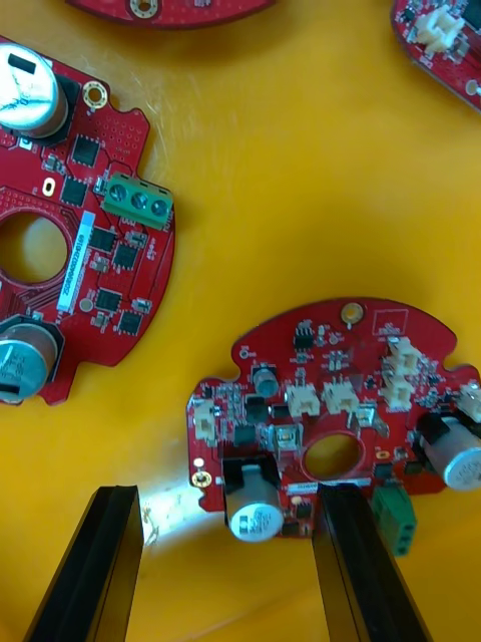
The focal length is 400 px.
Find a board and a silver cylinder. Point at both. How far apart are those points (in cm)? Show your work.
Board: at (458, 63), depth ~ 10.0 cm
Silver cylinder: at (255, 512), depth ~ 10.9 cm
Difference across the image ~ 13.1 cm
Depth difference = 10.9 - 10.0 = 0.9 cm
Distance = sqrt(difference across the image**2 + depth difference**2) = sqrt(13.1**2 + 0.9**2) = 13.1 cm
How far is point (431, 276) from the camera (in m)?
0.123
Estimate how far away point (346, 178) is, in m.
0.113
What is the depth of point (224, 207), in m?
0.112
